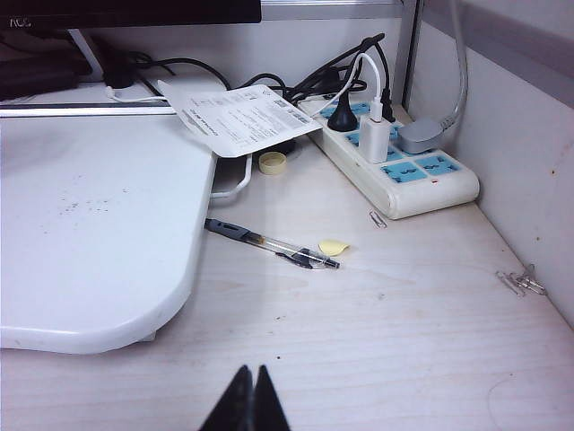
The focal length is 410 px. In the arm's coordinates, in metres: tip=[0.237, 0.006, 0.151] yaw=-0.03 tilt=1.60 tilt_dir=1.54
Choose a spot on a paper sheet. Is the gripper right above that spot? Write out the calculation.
Paper sheet: at (238, 117)
Going straight down, the gripper lands: below the image
Error right in the image ≈ -0.059 m
Error up in the image ≈ 0.366 m
Image right, in the arm's axes = (cos(yaw), sin(yaw)) = (cos(-0.03), sin(-0.03)) = (1.000, -0.030)
Image up, in the arm's axes = (-sin(yaw), cos(yaw)) = (0.030, 1.000)
Move = error right × image right + error up × image up = -0.059 × (1.000, -0.030) + 0.366 × (0.030, 1.000) = (-0.048, 0.368) m
Target = tip + move = (0.237, 0.006) + (-0.048, 0.368) = (0.189, 0.374) m
Length of the move = √((-0.048)² + 0.368²) = 0.371 m
Lined up (within 0.02 m)? 0.371 ≥ 0.02, so no
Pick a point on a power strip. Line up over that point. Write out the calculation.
Power strip: at (395, 157)
Going straight down, the gripper lands: below the image
Error right in the image ≈ 0.108 m
Error up in the image ≈ 0.343 m
Image right, in the arm's axes = (cos(yaw), sin(yaw)) = (cos(-0.03), sin(-0.03)) = (1.000, -0.030)
Image up, in the arm's axes = (-sin(yaw), cos(yaw)) = (0.030, 1.000)
Move = error right × image right + error up × image up = 0.108 × (1.000, -0.030) + 0.343 × (0.030, 1.000) = (0.118, 0.340) m
Target = tip + move = (0.237, 0.006) + (0.118, 0.340) = (0.355, 0.346) m
Length of the move = √(0.118² + 0.340²) = 0.360 m
Lined up to begin with (within 0.02 m)? 0.360 ≥ 0.02, so no
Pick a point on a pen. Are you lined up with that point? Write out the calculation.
Pen: at (269, 245)
Going straight down, the gripper lands: below the image
Error right in the image ≈ -0.020 m
Error up in the image ≈ 0.236 m
Image right, in the arm's axes = (cos(yaw), sin(yaw)) = (cos(-0.03), sin(-0.03)) = (1.000, -0.030)
Image up, in the arm's axes = (-sin(yaw), cos(yaw)) = (0.030, 1.000)
Move = error right × image right + error up × image up = -0.020 × (1.000, -0.030) + 0.236 × (0.030, 1.000) = (-0.013, 0.237) m
Target = tip + move = (0.237, 0.006) + (-0.013, 0.237) = (0.224, 0.243) m
Length of the move = √((-0.013)² + 0.237²) = 0.237 m
Lined up (within 0.02 m)? 0.237 ≥ 0.02, so no
